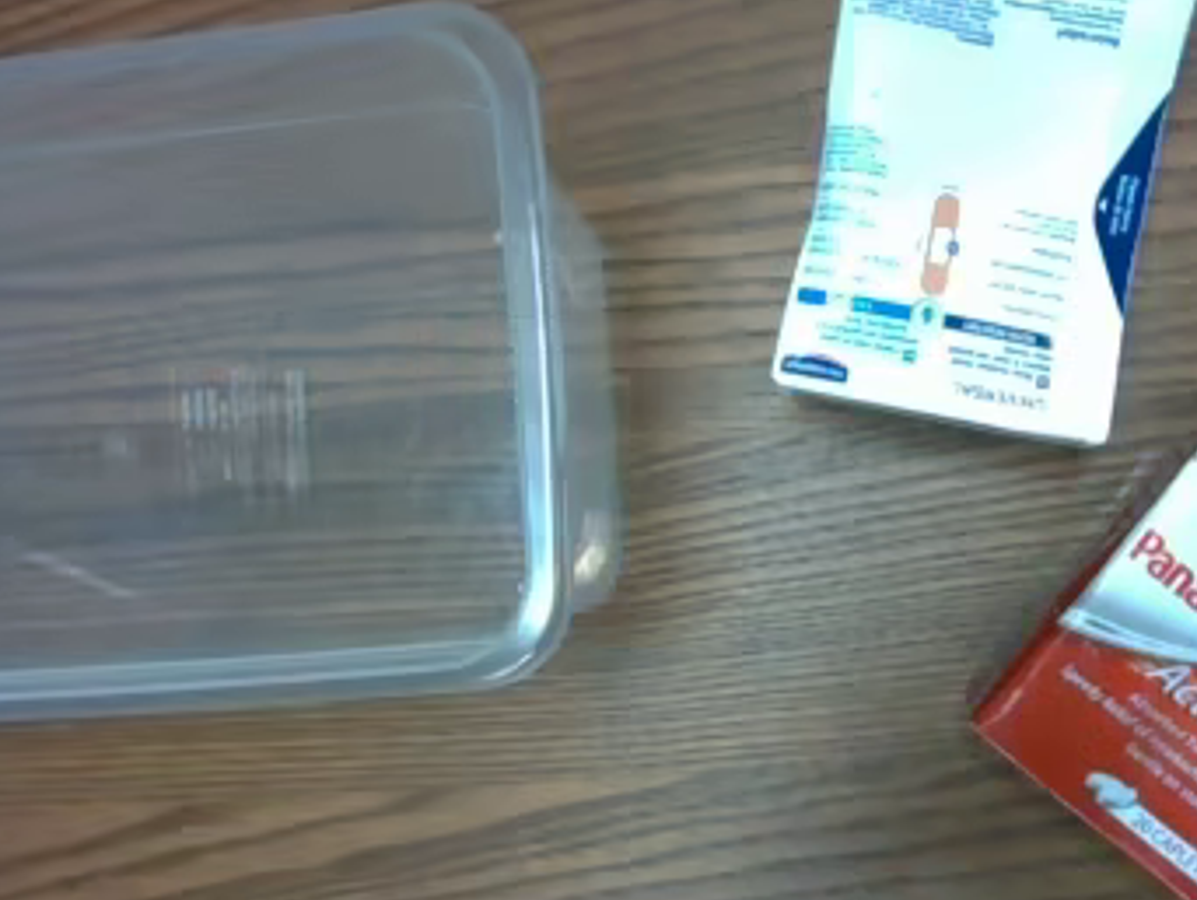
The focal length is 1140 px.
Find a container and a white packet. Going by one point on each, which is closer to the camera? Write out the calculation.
Container: at (169, 285), depth ≈ 33.1 cm
White packet: at (1002, 82), depth ≈ 26.0 cm
Comparison: 26.0 < 33.1
Closer: white packet
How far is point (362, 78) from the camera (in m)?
0.233
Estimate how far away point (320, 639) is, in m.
0.329
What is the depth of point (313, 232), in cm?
32.4
